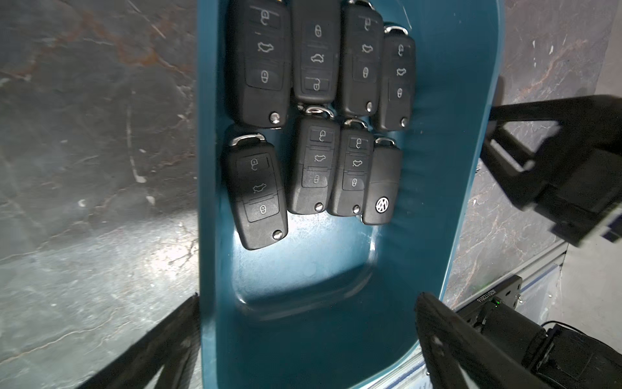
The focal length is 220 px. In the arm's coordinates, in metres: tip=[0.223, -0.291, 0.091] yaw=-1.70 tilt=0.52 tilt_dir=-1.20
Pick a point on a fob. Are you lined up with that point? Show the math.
Fob: at (251, 162)
Spot straight below the gripper: (271, 249)
Gap right in the picture ≈ -0.009 m
Gap up in the picture ≈ 0.055 m
Picture right, in the arm's axes = (cos(yaw), sin(yaw)) = (cos(-1.70), sin(-1.70)) = (-0.129, -0.992)
Picture up, in the arm's axes = (-sin(yaw), cos(yaw)) = (0.992, -0.129)
Move = gap right × picture right + gap up × picture up = -0.009 × (-0.129, -0.992) + 0.055 × (0.992, -0.129) = (0.056, 0.002) m
Target = tip + move = (0.223, -0.291) + (0.056, 0.002) = (0.279, -0.289) m
Length of the move = √(0.056² + 0.002²) = 0.056 m
Lined up (within 0.02 m)? 0.056 ≥ 0.02, so no
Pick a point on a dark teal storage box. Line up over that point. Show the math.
Dark teal storage box: at (307, 315)
Spot straight below the gripper: (271, 249)
Gap right in the picture ≈ 0.032 m
Gap up in the picture ≈ -0.069 m
Picture right, in the arm's axes = (cos(yaw), sin(yaw)) = (cos(-1.70), sin(-1.70)) = (-0.129, -0.992)
Picture up, in the arm's axes = (-sin(yaw), cos(yaw)) = (0.992, -0.129)
Move = gap right × picture right + gap up × picture up = 0.032 × (-0.129, -0.992) + (-0.069) × (0.992, -0.129) = (-0.073, -0.023) m
Target = tip + move = (0.223, -0.291) + (-0.073, -0.023) = (0.150, -0.314) m
Length of the move = √((-0.073)² + (-0.023)²) = 0.077 m
Lined up to begin with (within 0.02 m)? 0.077 ≥ 0.02, so no
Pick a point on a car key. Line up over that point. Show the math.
Car key: at (357, 138)
Spot straight below the gripper: (271, 249)
Gap right in the picture ≈ 0.066 m
Gap up in the picture ≈ 0.067 m
Picture right, in the arm's axes = (cos(yaw), sin(yaw)) = (cos(-1.70), sin(-1.70)) = (-0.129, -0.992)
Picture up, in the arm's axes = (-sin(yaw), cos(yaw)) = (0.992, -0.129)
Move = gap right × picture right + gap up × picture up = 0.066 × (-0.129, -0.992) + 0.067 × (0.992, -0.129) = (0.058, -0.074) m
Target = tip + move = (0.223, -0.291) + (0.058, -0.074) = (0.281, -0.365) m
Length of the move = √(0.058² + (-0.074)²) = 0.094 m
Lined up to begin with (within 0.02 m)? 0.094 ≥ 0.02, so no
